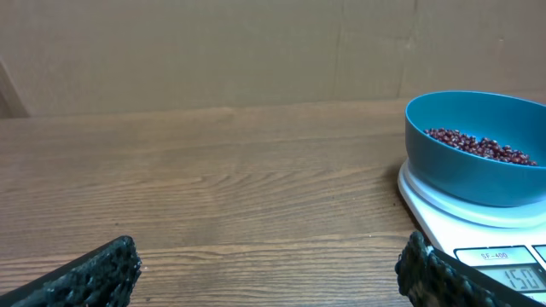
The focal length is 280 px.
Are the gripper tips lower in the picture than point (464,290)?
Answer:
no
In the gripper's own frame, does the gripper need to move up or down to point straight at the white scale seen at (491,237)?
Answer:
down
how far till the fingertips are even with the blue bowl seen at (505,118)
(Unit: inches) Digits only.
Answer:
9.9
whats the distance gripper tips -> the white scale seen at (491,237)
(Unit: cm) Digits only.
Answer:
27.2
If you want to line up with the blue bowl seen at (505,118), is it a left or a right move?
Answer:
right
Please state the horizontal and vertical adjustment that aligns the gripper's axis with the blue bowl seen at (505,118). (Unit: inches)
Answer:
11.2 to the right, 1.4 down
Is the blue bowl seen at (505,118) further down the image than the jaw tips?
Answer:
no
